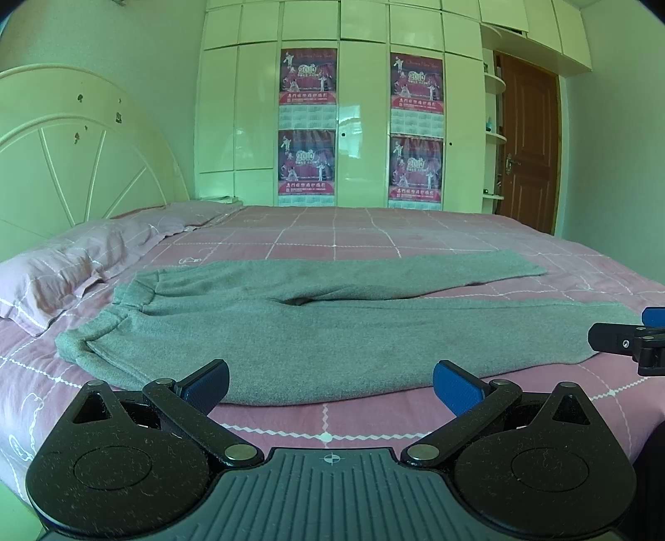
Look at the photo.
**Question:** How far from the camera would you say the brown door near 530,142 is? I need it in cm. Format: JSON
**Answer:** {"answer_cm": 225}

**Question:** Please compute the straight-line distance between the white wardrobe near 366,104 and the brown door near 530,142. I need it in cm. Format: JSON
**Answer:** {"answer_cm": 169}

**Question:** camera-to-bed near 374,233 minus camera-to-grey pants near 291,325? I need it in cm. Format: JSON
**Answer:** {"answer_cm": 50}

**Question:** Can you tell how far point 440,389 is from the camera? I need it in cm. Format: JSON
**Answer:** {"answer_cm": 13}

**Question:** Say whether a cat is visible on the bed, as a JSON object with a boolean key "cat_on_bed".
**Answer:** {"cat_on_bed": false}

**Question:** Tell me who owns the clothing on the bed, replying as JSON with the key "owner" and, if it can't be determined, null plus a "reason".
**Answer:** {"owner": null, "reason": "The photo doesn't show who the clothing belongs to."}

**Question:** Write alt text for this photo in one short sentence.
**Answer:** Black gripper jaws in front of a pair of grey-green pants laid out on a pink bed in a bedroom.

